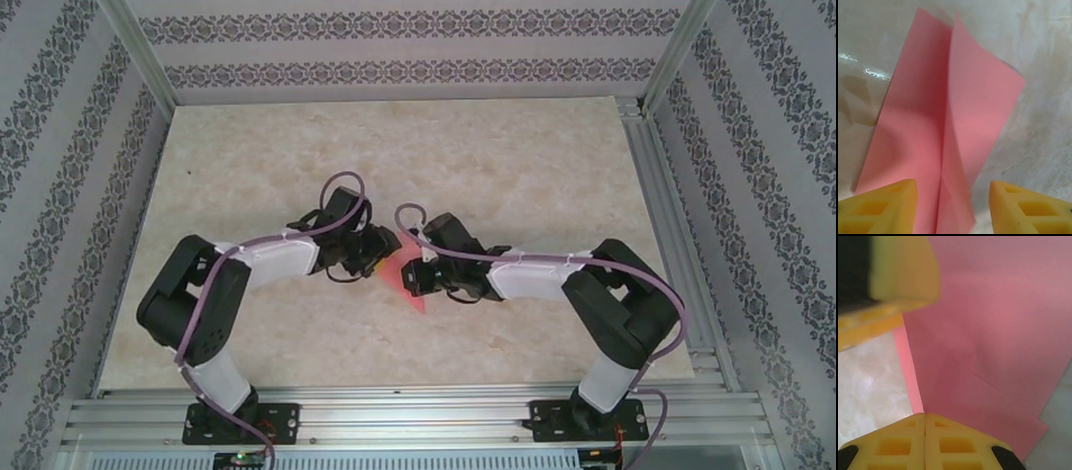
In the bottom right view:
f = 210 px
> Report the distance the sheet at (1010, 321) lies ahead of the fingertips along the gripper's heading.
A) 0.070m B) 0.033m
B
